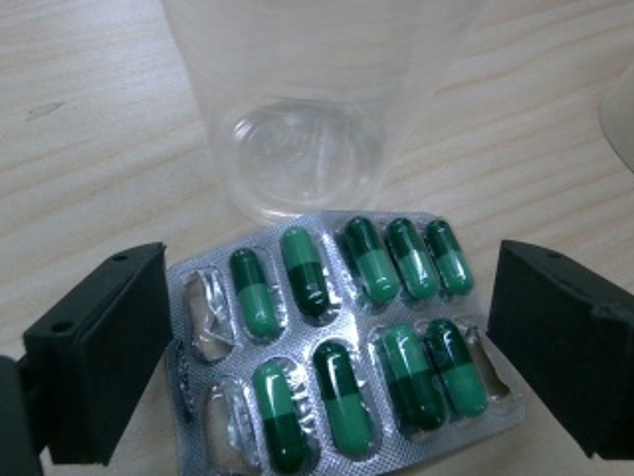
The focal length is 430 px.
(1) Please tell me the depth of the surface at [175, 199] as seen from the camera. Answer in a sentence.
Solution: It's 12.0 cm away.
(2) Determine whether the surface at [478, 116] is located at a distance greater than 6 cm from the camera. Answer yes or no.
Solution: yes
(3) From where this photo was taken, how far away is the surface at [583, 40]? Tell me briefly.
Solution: About 16.7 cm.
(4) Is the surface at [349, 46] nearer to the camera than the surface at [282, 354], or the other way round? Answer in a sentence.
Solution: The surface at [282, 354] is the nearer one.
